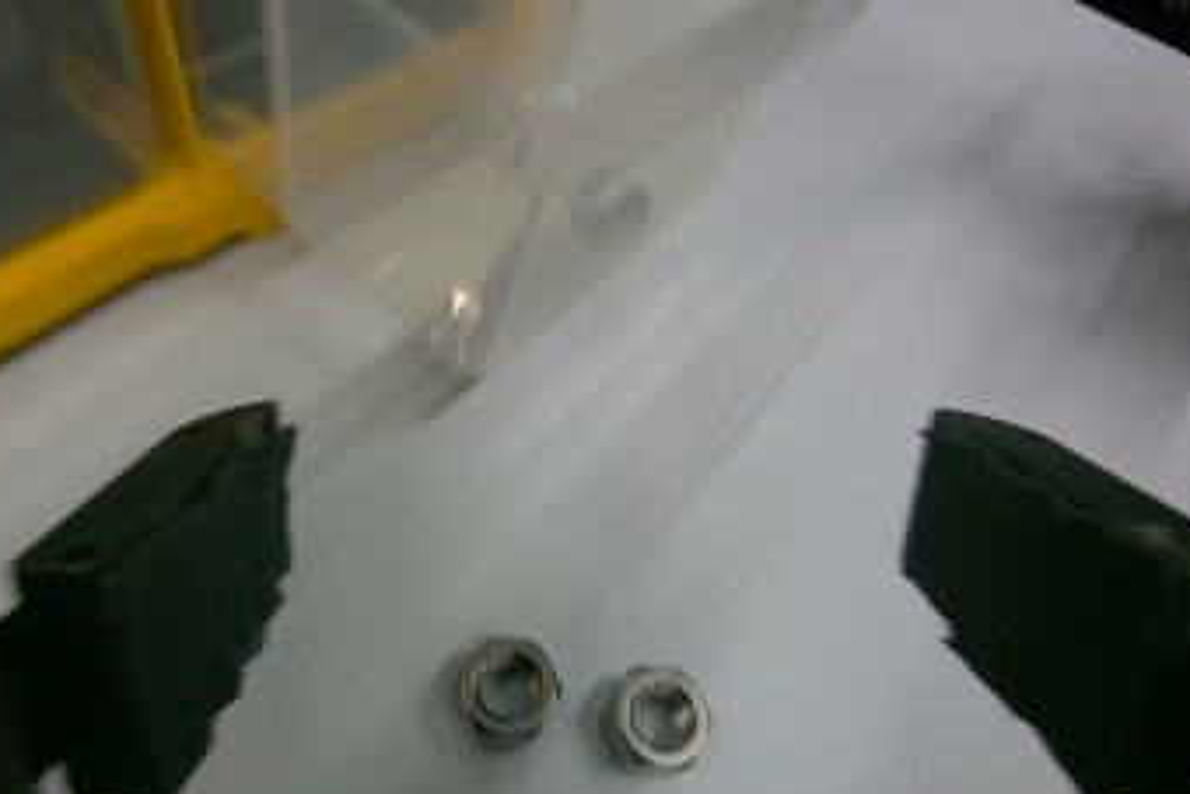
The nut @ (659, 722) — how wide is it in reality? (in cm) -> The nut @ (659, 722): about 2.1 cm.
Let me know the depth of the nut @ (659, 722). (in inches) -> Somewhere near 6.8 in.
